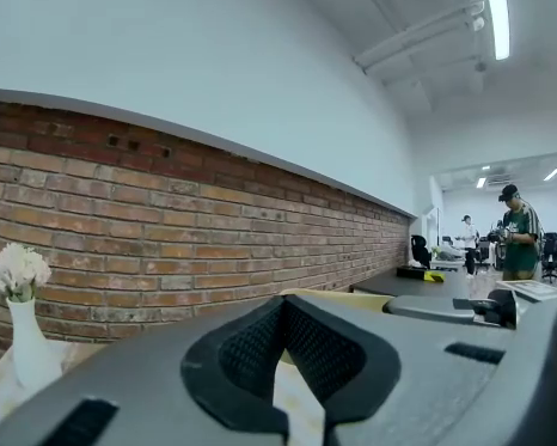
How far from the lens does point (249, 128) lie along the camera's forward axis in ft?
2.119

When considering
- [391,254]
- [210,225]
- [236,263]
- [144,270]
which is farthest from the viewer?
[391,254]

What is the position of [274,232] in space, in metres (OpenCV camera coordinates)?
(-0.021, 0.047, 0.888)

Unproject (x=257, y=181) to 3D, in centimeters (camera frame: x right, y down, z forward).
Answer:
(-9.9, -19.7, 83.1)

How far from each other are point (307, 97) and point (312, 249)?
88.4cm

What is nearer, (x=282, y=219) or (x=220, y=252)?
(x=220, y=252)

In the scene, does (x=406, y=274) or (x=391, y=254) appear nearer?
(x=406, y=274)

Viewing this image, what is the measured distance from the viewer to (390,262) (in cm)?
190.6

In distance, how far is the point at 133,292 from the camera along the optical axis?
51.4 cm

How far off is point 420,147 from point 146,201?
359.0 centimetres

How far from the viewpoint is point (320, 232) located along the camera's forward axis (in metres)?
1.110

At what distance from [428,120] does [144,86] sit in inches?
148.70

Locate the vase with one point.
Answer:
[30, 346]

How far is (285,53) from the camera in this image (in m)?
0.775

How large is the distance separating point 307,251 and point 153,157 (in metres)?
0.883

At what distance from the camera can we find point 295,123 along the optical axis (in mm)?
803

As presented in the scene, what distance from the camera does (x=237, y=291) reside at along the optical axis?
760 millimetres

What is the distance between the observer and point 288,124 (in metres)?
0.777

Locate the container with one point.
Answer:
(357,299)
